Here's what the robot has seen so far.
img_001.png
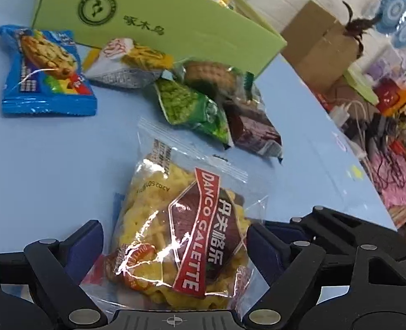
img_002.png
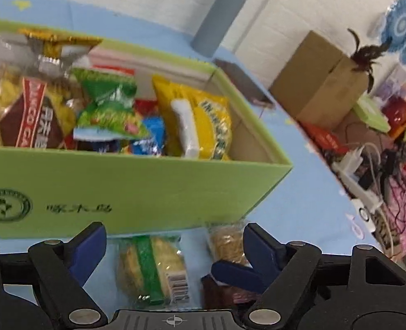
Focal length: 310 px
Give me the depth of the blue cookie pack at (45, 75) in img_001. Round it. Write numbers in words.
eighteen centimetres
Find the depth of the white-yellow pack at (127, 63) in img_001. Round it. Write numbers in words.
twenty-four centimetres
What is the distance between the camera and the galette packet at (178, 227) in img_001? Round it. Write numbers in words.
fourteen centimetres
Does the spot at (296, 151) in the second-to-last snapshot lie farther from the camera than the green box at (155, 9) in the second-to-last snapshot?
yes
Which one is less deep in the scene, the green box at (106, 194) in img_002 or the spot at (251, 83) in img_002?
the green box at (106, 194) in img_002
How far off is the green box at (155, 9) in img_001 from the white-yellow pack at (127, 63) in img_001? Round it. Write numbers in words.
seven centimetres
